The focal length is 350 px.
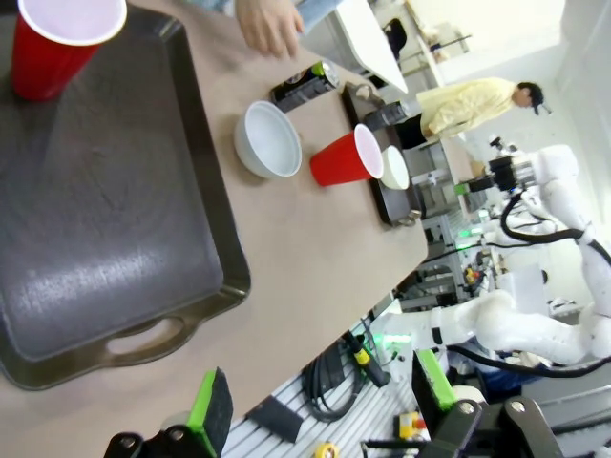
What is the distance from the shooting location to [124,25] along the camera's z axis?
1.075 ft

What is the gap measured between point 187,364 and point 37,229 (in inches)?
7.86

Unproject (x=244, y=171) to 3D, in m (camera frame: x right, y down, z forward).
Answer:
(-0.072, -0.089, 0.461)

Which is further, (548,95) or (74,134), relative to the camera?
(548,95)

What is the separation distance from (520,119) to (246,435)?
4984mm

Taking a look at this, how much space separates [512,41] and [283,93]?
4.412 meters

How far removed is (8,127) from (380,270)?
67.7cm

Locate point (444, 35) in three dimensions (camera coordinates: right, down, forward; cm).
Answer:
(189.1, -259.1, 367.1)

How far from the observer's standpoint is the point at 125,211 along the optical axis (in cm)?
31.1

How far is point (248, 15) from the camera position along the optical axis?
0.424 m

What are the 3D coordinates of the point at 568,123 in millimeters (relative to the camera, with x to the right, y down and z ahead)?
(3700, -1545, 3520)

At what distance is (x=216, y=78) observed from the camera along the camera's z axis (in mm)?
451

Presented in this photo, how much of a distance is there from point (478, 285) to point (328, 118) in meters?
2.339

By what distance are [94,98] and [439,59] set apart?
15.246 feet

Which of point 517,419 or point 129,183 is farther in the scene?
point 129,183

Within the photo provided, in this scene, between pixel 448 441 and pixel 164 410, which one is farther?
pixel 164 410

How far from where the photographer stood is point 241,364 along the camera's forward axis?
0.384 metres

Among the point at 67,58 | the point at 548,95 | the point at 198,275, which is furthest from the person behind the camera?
the point at 548,95

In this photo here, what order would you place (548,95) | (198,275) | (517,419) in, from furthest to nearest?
1. (548,95)
2. (198,275)
3. (517,419)

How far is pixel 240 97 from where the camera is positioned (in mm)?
484

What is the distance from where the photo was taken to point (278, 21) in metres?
0.432

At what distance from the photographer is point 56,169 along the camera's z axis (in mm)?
254

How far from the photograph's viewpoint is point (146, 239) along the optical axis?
1.072 feet
